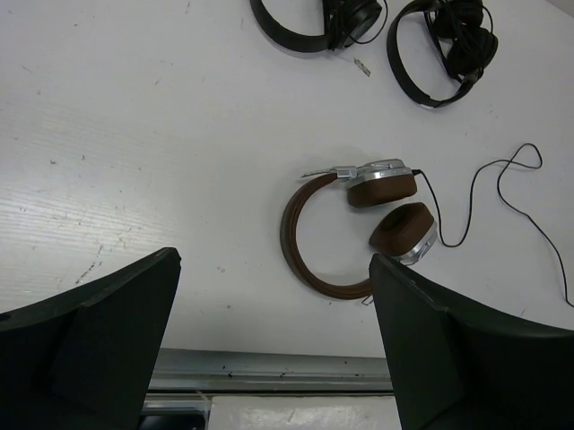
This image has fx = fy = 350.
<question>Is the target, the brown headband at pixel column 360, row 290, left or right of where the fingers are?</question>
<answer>Right</answer>
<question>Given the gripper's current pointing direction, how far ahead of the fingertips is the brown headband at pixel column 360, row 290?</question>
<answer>11.0 cm</answer>
